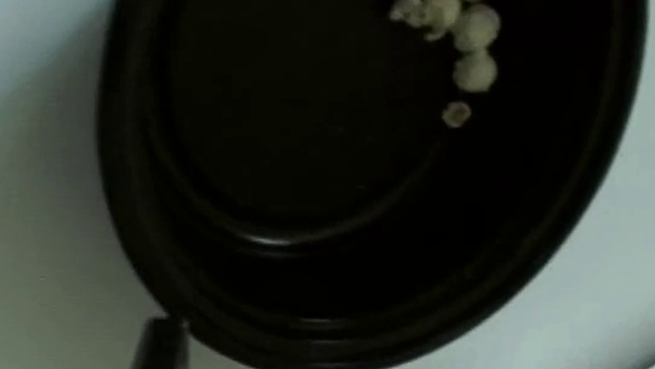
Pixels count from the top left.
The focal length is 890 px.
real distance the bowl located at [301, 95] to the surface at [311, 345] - 8 centimeters.
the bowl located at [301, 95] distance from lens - 30 centimeters.
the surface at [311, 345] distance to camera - 28 centimeters.
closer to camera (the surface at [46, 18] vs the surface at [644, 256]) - The surface at [46, 18].
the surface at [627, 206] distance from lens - 42 centimeters.
